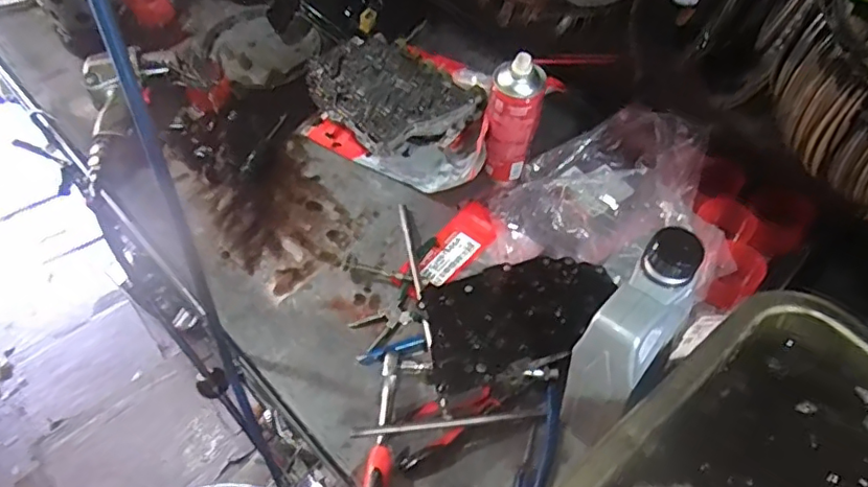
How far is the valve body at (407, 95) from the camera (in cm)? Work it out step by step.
Edge pixels: (313, 58), (446, 136)
Physical size: about 22.3 cm
Size in pixels = sqrt((446 - 313)^2 + (136 - 58)^2) = 154 px
Focal length: about 600 px
Depth = focal length * physical size / size in pixels = 600 * 22.3 / 154 = 86.9 cm
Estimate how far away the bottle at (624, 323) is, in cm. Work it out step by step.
Edge pixels: (696, 234), (566, 425)
Physical size: about 20.4 cm
Size in pixels = sqrt((696 - 566)^2 + (425 - 234)^2) = 231 px
Depth = focal length * physical size / size in pixels = 600 * 20.4 / 231 = 53.0 cm
